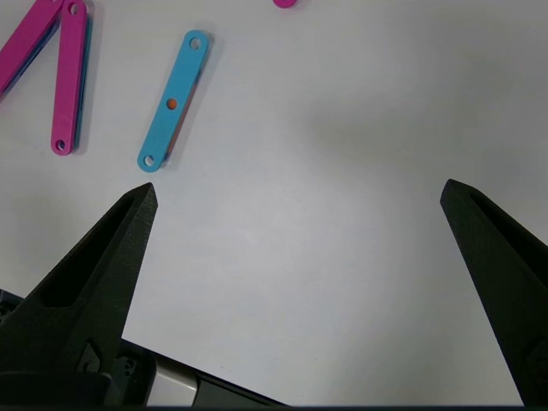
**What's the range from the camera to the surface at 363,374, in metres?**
Roughly 0.320 metres.

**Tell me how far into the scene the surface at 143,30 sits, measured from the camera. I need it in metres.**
I'd estimate 0.308 metres.

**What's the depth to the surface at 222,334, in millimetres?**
Somewhere near 335 millimetres.

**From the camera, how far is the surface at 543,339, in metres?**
0.078 metres from the camera.

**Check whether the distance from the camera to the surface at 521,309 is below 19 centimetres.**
Yes.

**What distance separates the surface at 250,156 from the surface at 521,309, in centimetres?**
24.5 centimetres

